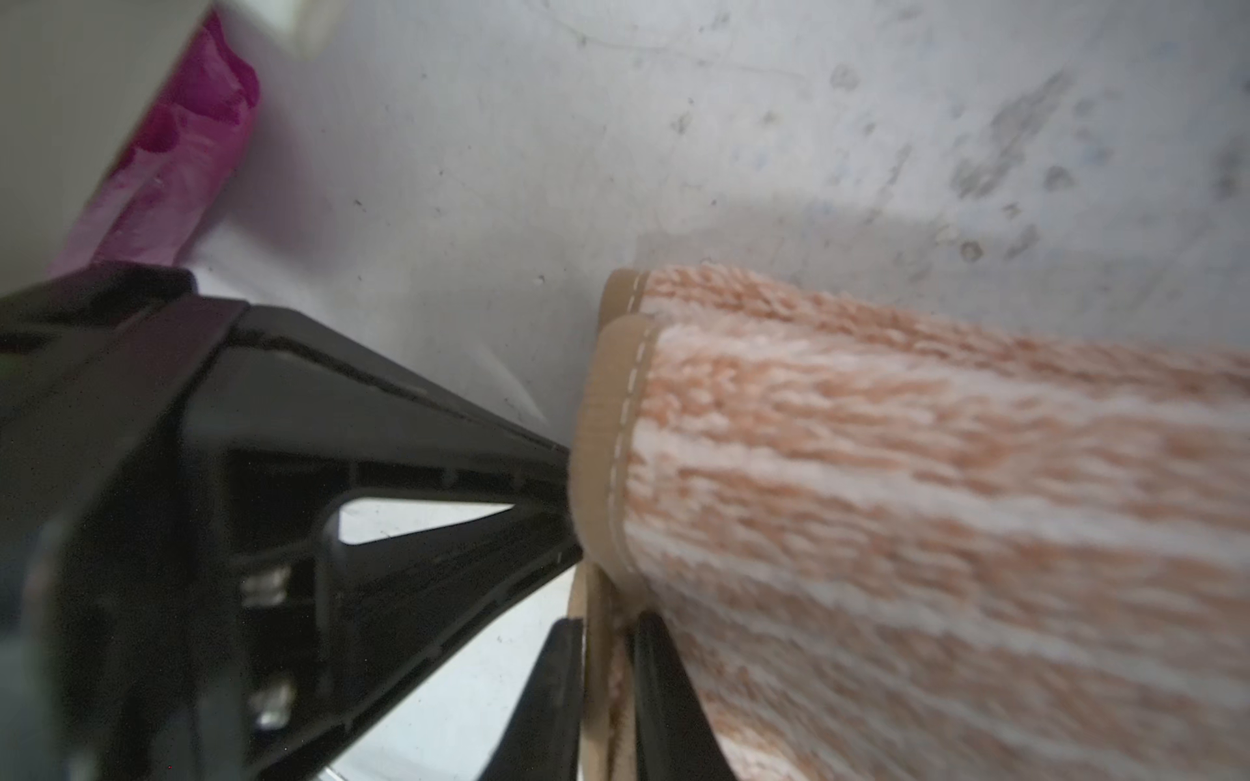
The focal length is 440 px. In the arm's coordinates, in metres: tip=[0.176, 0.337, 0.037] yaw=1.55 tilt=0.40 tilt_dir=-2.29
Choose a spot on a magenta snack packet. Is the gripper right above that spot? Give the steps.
Magenta snack packet: at (176, 156)
Going straight down, the gripper lands at: (613, 641)
Error right in the image ~ -0.106 m
Error up in the image ~ 0.097 m
Image right, in the arm's axes = (cos(yaw), sin(yaw)) = (cos(1.55), sin(1.55)) = (0.021, 1.000)
Image up, in the arm's axes = (-sin(yaw), cos(yaw)) = (-1.000, 0.021)
Move = error right * image right + error up * image up = -0.106 * (0.021, 1.000) + 0.097 * (-1.000, 0.021) = (-0.099, -0.104) m
New position = tip + move = (0.176, 0.337) + (-0.099, -0.104) = (0.077, 0.233) m
Length of the move = sqrt((-0.099)**2 + (-0.104)**2) = 0.144 m
Lined up (within 0.02 m)? 0.144 >= 0.02, so no
